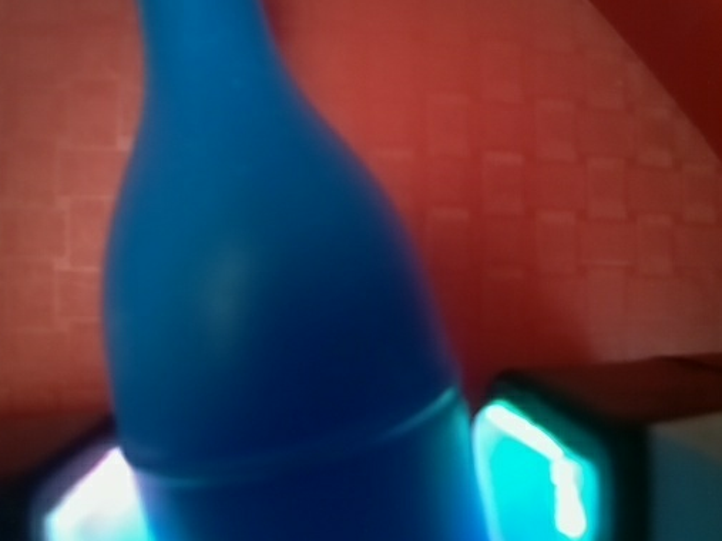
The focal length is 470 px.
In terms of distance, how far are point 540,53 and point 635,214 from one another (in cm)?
3.5

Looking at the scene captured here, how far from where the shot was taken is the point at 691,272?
93 millimetres

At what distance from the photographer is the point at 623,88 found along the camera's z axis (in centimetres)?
9.2

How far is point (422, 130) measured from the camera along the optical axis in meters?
0.084

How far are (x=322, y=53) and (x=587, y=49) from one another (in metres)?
0.051

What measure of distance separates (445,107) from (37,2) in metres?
0.075

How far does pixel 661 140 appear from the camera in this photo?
9.3cm

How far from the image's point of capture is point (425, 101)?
8.4 centimetres

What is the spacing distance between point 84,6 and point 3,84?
2.0 centimetres

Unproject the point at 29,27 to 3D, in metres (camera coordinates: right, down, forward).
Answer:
(-0.058, -0.043, 0.074)

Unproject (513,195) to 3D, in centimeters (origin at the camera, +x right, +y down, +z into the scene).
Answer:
(2.8, -1.4, 8.7)

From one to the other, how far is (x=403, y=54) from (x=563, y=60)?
0.102 ft

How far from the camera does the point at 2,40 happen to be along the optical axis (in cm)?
7.3

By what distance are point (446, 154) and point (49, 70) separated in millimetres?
71

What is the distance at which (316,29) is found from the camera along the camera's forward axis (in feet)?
0.267

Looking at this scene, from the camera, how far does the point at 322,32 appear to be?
8.2 cm

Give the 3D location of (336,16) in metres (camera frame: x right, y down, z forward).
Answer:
(-0.004, -0.045, 0.082)

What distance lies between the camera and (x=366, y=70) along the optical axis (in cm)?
8.3
